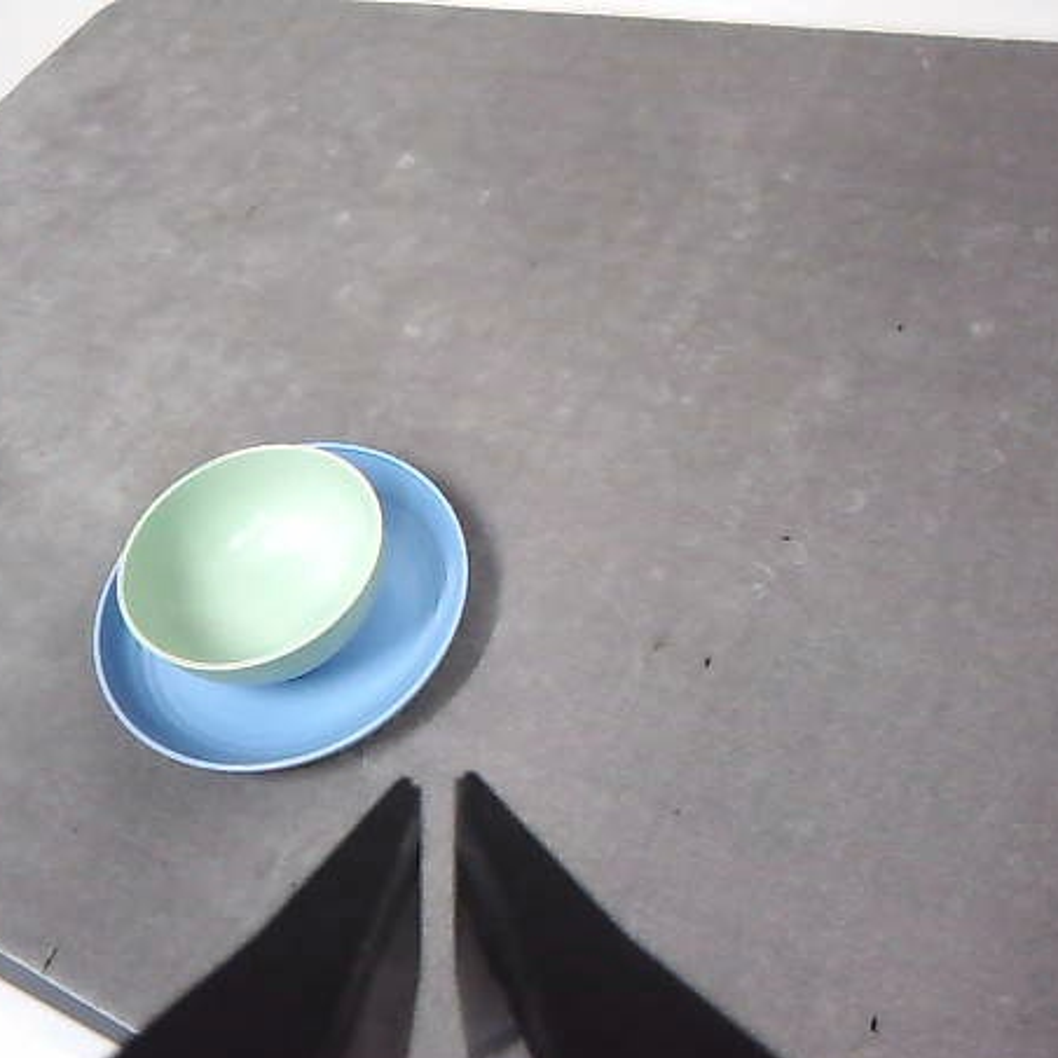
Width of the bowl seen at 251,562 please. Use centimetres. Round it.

13 centimetres

